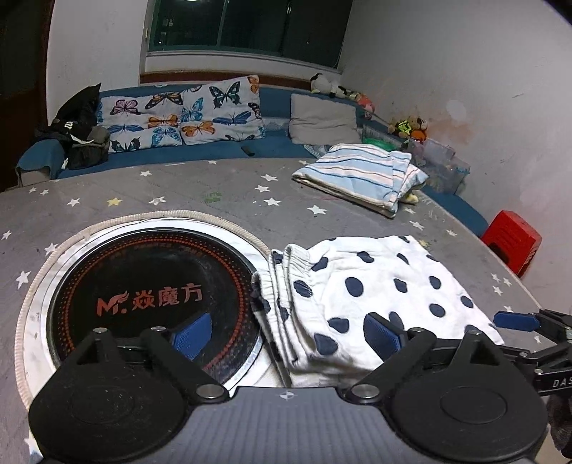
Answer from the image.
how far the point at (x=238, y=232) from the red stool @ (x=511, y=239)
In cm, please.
Roughly 144.6 centimeters in a straight line.
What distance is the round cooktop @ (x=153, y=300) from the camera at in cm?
23.7 centimeters from the camera.
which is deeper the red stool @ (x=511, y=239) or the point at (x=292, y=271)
I'd go with the red stool @ (x=511, y=239).
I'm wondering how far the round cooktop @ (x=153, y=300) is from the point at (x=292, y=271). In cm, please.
It comes to 14.1 centimeters.
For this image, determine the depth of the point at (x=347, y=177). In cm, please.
About 47.8 centimeters from the camera.
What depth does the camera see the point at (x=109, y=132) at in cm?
Looks like 123.4 centimeters.
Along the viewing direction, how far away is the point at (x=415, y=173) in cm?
Around 48.8 centimeters.
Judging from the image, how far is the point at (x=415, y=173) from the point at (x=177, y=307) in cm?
~49.6 centimeters
